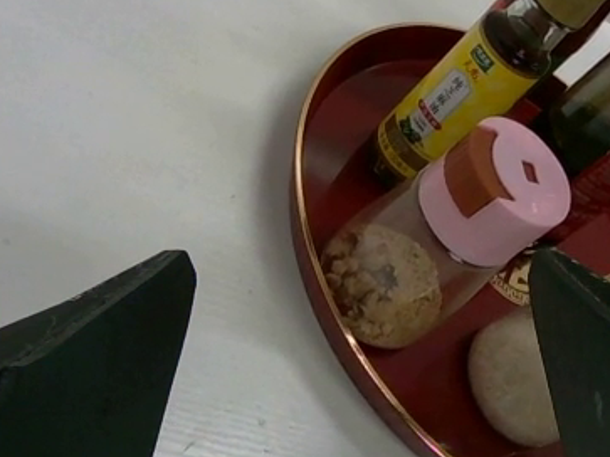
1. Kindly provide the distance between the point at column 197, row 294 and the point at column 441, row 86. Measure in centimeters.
14 centimeters.
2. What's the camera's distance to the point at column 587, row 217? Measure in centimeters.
33 centimeters.
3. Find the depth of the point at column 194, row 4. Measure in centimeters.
36 centimeters.
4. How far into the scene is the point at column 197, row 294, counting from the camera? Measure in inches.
11 inches.
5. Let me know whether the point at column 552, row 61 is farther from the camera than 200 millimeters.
Yep.
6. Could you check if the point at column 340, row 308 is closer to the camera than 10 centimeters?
Nope.
